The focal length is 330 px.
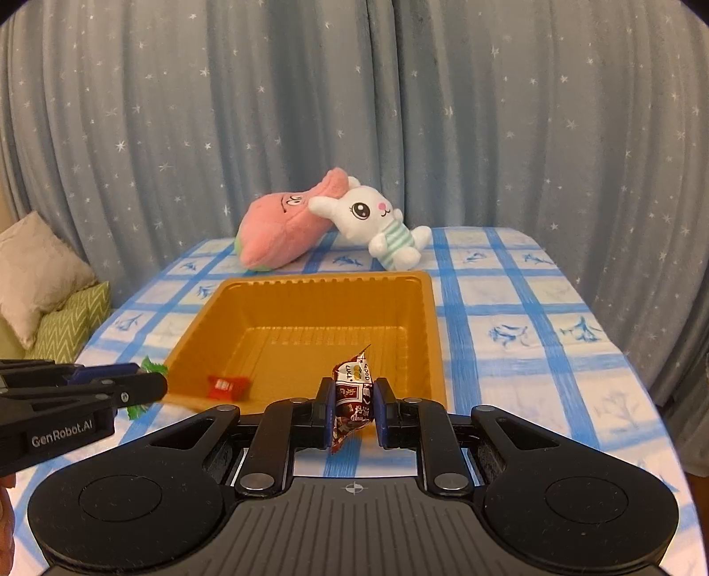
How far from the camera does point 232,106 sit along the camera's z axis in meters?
0.640

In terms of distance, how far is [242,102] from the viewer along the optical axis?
0.625 meters

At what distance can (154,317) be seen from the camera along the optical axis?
48.8 cm

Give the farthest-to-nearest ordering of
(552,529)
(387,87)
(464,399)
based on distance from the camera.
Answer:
(387,87) > (464,399) > (552,529)

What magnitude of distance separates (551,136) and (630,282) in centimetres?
54.4

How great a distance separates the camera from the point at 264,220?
0.525 metres

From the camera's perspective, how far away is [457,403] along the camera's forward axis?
0.995 ft

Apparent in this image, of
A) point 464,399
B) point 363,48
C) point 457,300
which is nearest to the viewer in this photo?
point 464,399

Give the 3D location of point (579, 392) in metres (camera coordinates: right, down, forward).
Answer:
(0.239, 0.090, 0.282)

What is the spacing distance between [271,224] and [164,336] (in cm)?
24.6

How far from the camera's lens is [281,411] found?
0.282 ft

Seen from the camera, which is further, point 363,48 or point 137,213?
point 137,213

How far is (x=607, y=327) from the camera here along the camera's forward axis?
2.865ft

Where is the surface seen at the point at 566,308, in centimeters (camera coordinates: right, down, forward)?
(30.2, 0.3, 39.9)

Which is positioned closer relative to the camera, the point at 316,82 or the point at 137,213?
the point at 316,82

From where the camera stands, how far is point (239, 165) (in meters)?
0.725

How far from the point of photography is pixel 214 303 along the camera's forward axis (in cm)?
38.2

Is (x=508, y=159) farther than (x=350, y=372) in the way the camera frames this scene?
Yes

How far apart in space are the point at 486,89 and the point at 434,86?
0.442 feet

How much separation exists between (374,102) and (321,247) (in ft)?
1.067

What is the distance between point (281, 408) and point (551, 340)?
374 mm

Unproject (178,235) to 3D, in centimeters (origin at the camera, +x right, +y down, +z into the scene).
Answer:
(-50.5, -20.6, 85.0)

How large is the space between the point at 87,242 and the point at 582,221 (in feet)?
4.986
